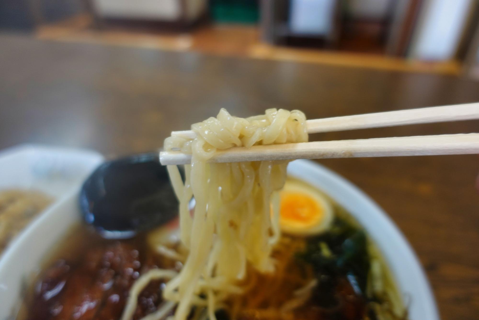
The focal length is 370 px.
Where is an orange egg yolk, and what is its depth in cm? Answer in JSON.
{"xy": [299, 209], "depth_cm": 25.4}
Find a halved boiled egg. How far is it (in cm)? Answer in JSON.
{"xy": [303, 209], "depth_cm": 25.3}
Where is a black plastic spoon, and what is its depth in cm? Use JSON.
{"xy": [128, 196], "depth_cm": 25.3}
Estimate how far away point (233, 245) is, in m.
0.201
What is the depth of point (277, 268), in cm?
23.4
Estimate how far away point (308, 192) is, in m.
0.255
